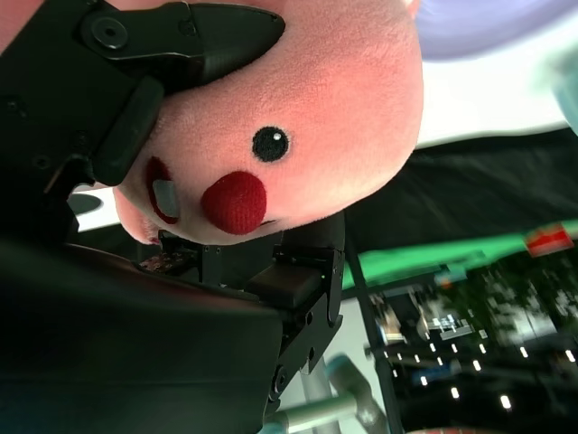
**Question:** For this image, determine the depth of point x=526, y=330. Use m. Round it.
**Answer:** 4.2 m.

**Question:** For this image, determine the depth of point x=439, y=308. Use m. Round it.
**Answer:** 4.4 m.

**Question:** For this image, determine the depth of point x=484, y=406. Use m. Round it.
**Answer:** 4.2 m.

**Question:** For this image, determine the depth of point x=492, y=218. Use m. Round it.
**Answer:** 0.8 m.

**Question:** For this image, determine the depth of point x=492, y=366. Use m. Round it.
**Answer:** 4.2 m.

**Question:** For this image, determine the depth of point x=492, y=105. Use m. Round it.
**Answer:** 0.4 m.

